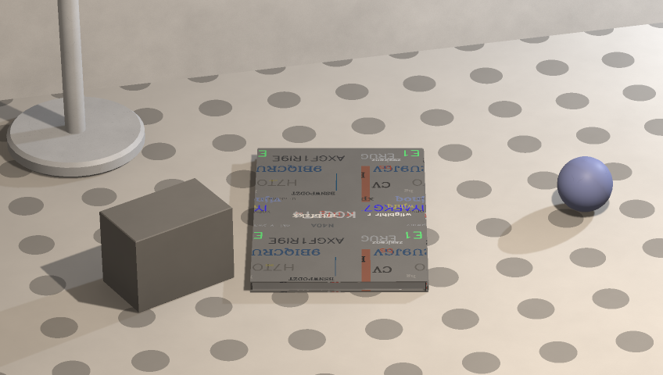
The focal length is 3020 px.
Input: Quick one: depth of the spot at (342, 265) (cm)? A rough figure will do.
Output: 224
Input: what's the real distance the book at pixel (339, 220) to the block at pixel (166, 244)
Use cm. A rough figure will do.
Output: 16
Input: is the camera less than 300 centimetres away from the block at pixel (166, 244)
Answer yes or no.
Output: yes
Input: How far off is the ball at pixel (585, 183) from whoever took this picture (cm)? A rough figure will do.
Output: 229
